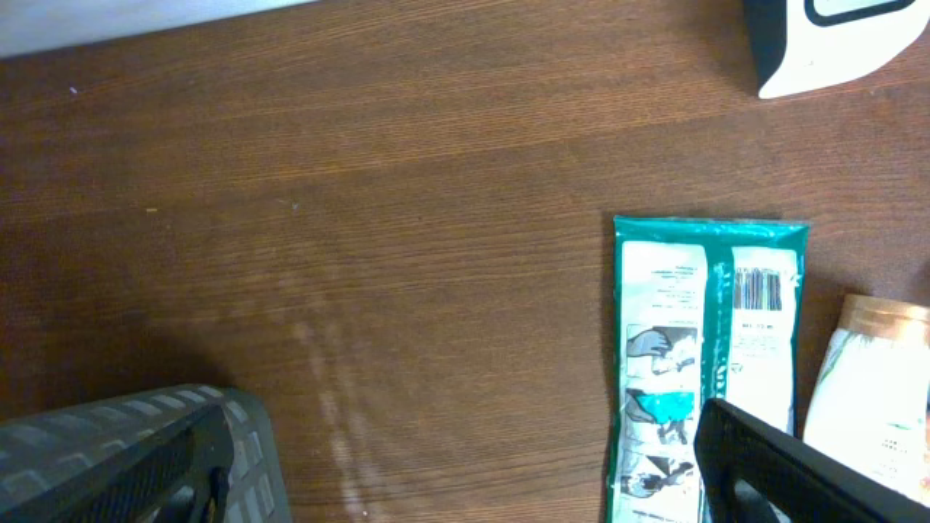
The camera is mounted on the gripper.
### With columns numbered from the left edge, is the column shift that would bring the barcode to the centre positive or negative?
negative

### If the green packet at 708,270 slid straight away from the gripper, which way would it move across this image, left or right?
right

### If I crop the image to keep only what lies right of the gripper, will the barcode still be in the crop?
yes

